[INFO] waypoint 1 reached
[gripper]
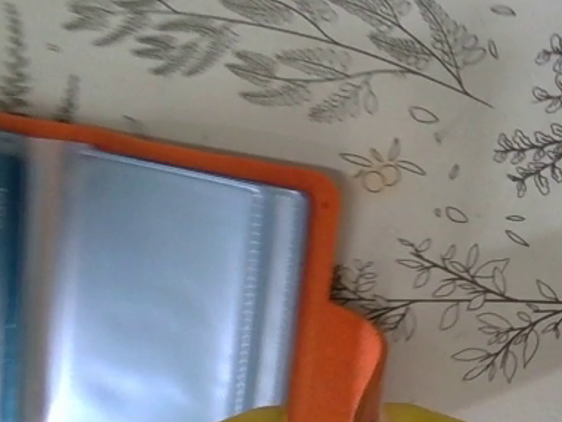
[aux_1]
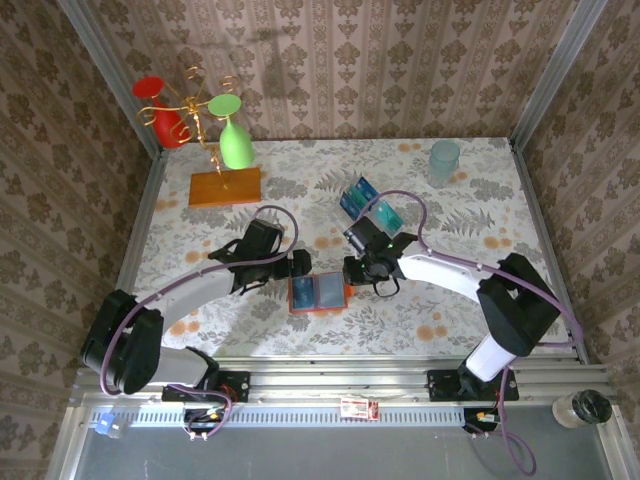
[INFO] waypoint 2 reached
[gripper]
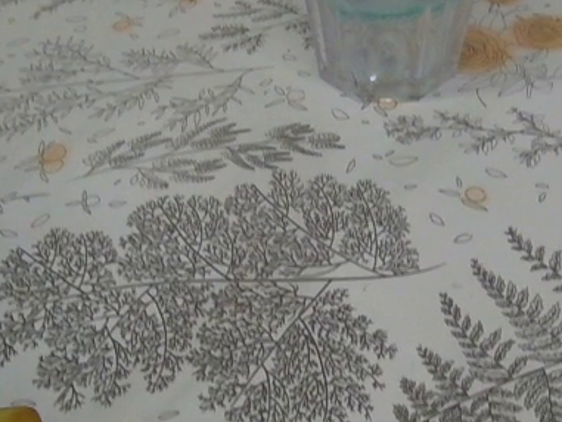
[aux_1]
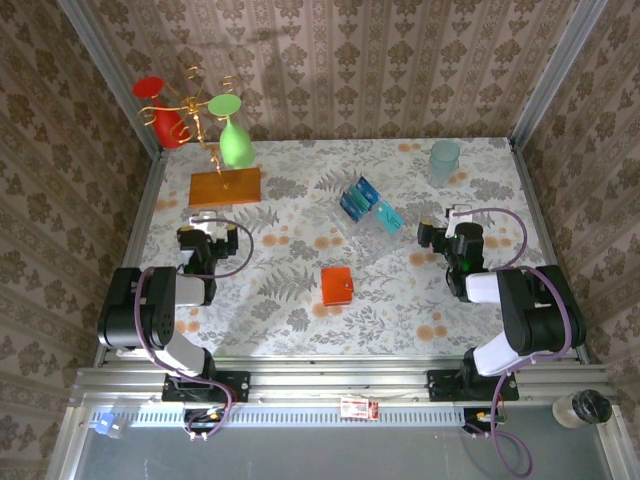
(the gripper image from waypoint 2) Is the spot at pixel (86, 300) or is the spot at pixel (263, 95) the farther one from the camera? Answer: Between the spot at pixel (86, 300) and the spot at pixel (263, 95), the greater distance from the camera belongs to the spot at pixel (263, 95).
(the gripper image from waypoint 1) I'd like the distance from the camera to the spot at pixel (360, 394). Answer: The spot at pixel (360, 394) lies at roughly 0.138 metres from the camera.
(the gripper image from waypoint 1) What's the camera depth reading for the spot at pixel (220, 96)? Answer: Along the camera's viewing axis, the spot at pixel (220, 96) is 0.145 metres out.
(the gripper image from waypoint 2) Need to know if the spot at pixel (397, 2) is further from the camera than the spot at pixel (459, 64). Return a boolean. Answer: False
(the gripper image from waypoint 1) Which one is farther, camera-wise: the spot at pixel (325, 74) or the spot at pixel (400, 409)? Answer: Of the spot at pixel (325, 74) and the spot at pixel (400, 409), the camera is farther from the spot at pixel (325, 74).
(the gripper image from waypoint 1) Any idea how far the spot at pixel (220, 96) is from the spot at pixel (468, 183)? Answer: distance from the spot at pixel (220, 96) to the spot at pixel (468, 183) is roughly 0.064 metres
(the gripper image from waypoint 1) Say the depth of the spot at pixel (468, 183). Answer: The estimated depth of the spot at pixel (468, 183) from the camera is 0.126 metres.
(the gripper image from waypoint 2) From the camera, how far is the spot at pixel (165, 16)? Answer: From where the picture was taken, the spot at pixel (165, 16) is about 0.317 metres away.
